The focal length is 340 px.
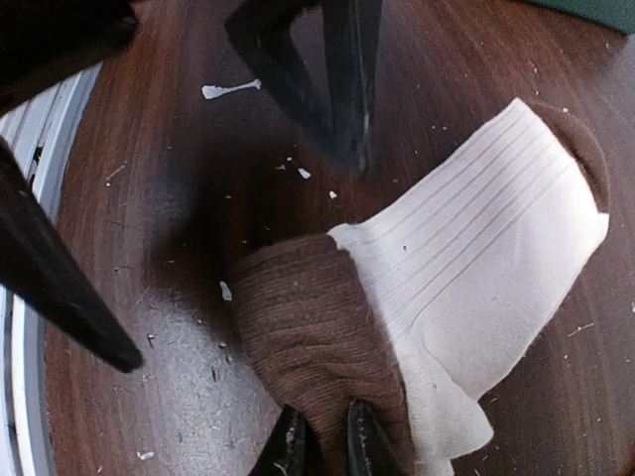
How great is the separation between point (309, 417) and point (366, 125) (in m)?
0.083

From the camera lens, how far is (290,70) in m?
0.109

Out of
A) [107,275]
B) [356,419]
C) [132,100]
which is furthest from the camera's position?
[132,100]

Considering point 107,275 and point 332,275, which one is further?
point 107,275

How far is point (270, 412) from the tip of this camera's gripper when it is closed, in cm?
2.6

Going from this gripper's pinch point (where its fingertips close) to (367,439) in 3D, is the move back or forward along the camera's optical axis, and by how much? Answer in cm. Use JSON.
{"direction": "back", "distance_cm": 2.2}

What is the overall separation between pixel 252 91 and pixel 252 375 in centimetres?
12.8

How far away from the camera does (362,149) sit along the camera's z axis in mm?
102

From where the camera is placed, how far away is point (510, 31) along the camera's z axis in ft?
0.603

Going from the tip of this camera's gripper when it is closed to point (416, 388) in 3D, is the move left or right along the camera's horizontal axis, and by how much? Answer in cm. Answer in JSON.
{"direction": "right", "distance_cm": 2.9}

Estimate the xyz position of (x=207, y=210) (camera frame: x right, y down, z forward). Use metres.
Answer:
(-0.046, -0.010, 0.132)

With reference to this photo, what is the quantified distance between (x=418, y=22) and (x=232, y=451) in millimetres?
245

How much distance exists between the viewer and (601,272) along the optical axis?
4.93 inches

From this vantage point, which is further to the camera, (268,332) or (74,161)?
(74,161)

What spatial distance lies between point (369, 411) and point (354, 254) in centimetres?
5.7

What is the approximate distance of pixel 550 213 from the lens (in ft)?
0.429

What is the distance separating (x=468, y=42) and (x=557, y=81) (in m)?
0.066

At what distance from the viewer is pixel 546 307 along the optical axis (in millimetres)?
119

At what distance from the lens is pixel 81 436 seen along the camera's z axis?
3.84 inches

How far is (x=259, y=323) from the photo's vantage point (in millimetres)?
90

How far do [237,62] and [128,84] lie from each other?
6.6 centimetres

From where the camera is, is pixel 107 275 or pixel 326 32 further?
pixel 107 275

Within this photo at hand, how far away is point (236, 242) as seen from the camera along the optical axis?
0.419 feet

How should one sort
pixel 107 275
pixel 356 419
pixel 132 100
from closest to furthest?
pixel 356 419
pixel 107 275
pixel 132 100

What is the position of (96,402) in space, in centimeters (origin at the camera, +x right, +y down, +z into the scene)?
(-9.1, 6.7, 10.4)

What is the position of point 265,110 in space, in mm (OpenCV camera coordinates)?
(-26, -59, 150)

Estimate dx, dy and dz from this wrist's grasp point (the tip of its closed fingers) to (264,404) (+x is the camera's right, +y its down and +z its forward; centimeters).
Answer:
(-2.2, 0.5, 1.6)
